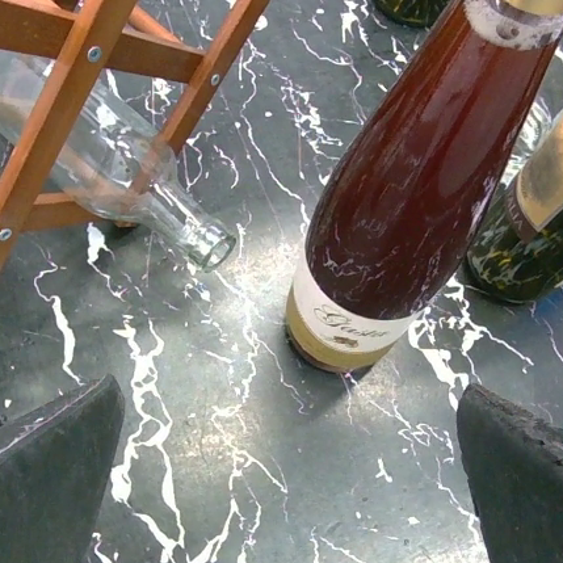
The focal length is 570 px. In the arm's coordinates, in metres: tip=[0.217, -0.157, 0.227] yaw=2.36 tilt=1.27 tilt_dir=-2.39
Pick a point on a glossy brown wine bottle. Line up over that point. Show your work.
Glossy brown wine bottle: at (417, 171)
Where the gripper would land: (239, 480)
Gap right in the image ~ 0.053 m
Gap up in the image ~ 0.092 m
Image right, in the arm's axes = (cos(yaw), sin(yaw)) = (cos(2.36), sin(2.36)) = (-0.710, 0.704)
Image up, in the arm's axes = (-sin(yaw), cos(yaw)) = (-0.704, -0.710)
Move = gap right * image right + gap up * image up = 0.053 * (-0.710, 0.704) + 0.092 * (-0.704, -0.710) = (-0.102, -0.028) m
New position = tip + move = (0.217, -0.157) + (-0.102, -0.028) = (0.115, -0.185) m
Length of the move = sqrt((-0.102)**2 + (-0.028)**2) = 0.106 m
Lined up already (within 0.02 m)? 0.106 >= 0.02, so no
